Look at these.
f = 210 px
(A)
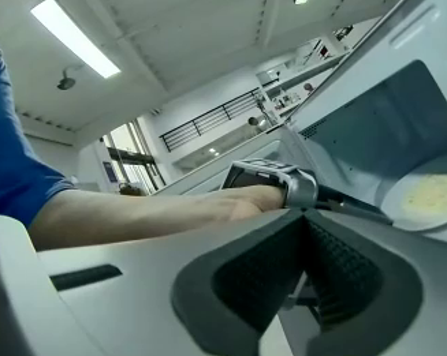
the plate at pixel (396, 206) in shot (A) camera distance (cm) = 22
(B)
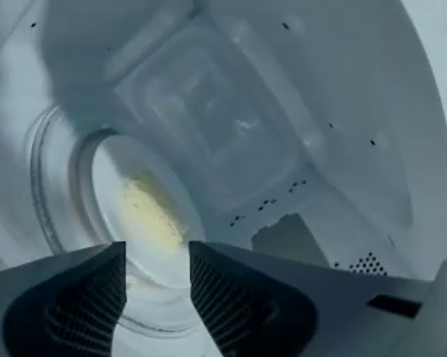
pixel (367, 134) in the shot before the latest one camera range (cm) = 34
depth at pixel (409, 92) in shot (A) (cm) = 28
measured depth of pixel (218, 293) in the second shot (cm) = 8
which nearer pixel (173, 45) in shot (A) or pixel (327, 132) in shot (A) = pixel (327, 132) in shot (A)
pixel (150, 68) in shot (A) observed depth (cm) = 256
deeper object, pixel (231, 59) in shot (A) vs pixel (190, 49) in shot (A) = pixel (231, 59) in shot (A)
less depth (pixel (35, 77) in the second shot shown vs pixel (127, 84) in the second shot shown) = pixel (35, 77) in the second shot shown
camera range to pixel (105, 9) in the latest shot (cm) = 11
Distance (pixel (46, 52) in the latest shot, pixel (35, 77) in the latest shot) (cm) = 2
